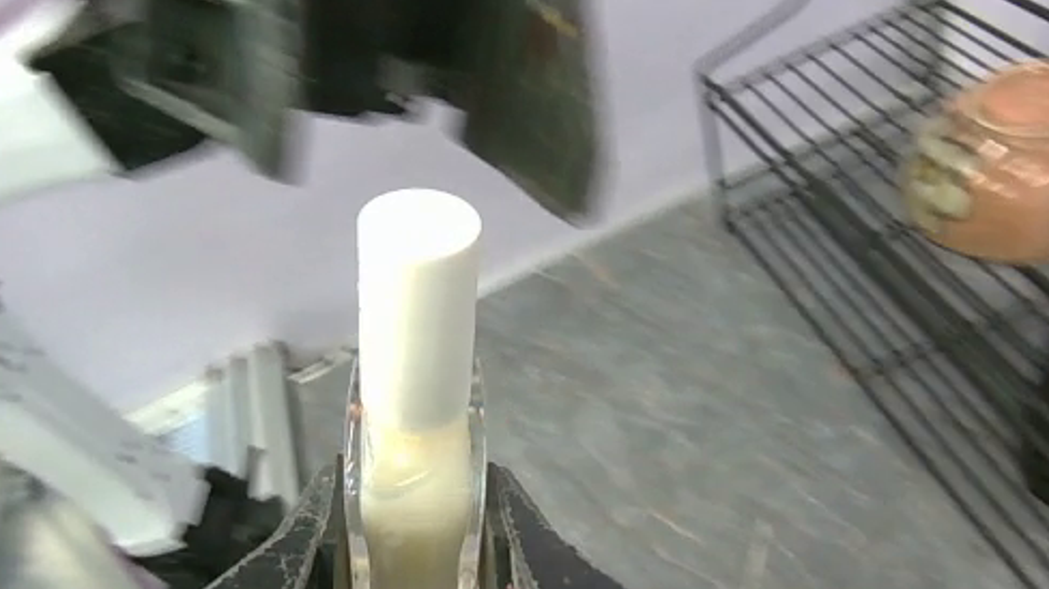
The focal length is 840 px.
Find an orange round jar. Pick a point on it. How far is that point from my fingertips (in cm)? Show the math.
Where the fingertips would meet: pixel (421, 486), depth ~ 14.9 cm
Orange round jar: pixel (1011, 179), depth ~ 45.3 cm
Ahead = object depth - fingertip depth = 45.3 - 14.9 = 30.4 cm
Right of the fingertips ~ 31.7 cm
Down from the fingertips ~ -12.4 cm
Straight-line distance = sqrt(ahead**2 + right**2 + down**2) = sqrt(30.4**2 + 31.7**2 + (-12.4)**2) = 45.6 cm
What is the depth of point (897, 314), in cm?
64.6
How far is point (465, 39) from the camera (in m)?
0.204
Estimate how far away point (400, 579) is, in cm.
13.0
